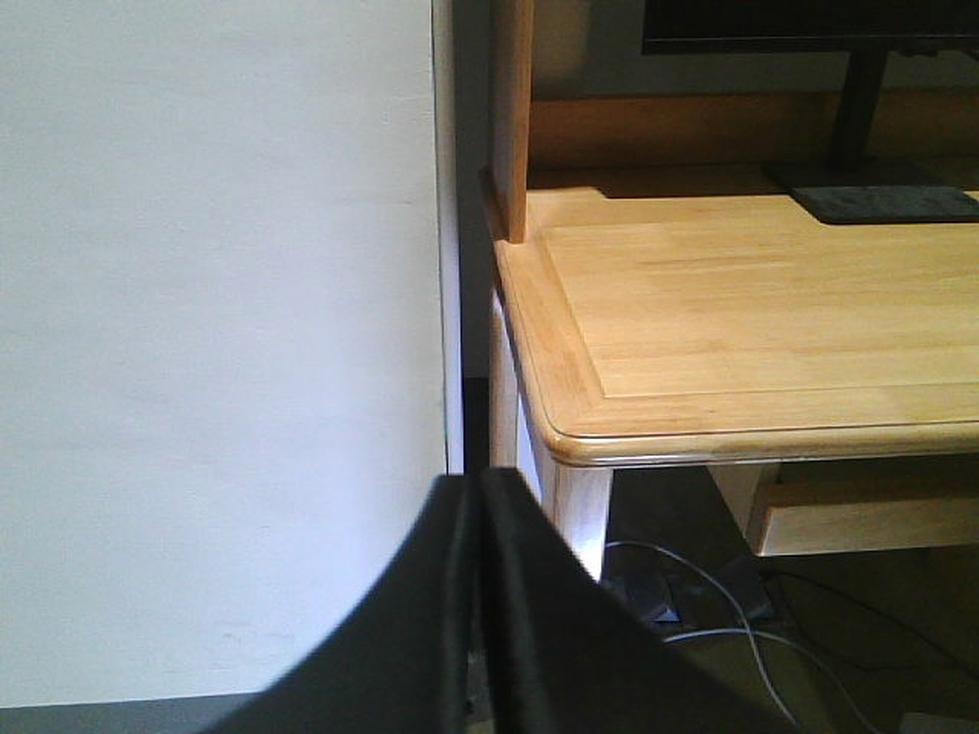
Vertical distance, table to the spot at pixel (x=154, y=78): 15.6 cm
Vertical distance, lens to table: 28.5 cm
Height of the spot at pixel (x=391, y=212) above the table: 3.6 cm
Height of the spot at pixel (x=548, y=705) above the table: 22.9 cm
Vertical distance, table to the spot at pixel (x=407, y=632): 22.2 cm
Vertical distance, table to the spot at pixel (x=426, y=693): 22.7 cm
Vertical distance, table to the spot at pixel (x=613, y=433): 0.0 cm
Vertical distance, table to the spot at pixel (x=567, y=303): 0.0 cm
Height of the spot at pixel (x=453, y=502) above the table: 21.2 cm
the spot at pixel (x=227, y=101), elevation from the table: 13.6 cm
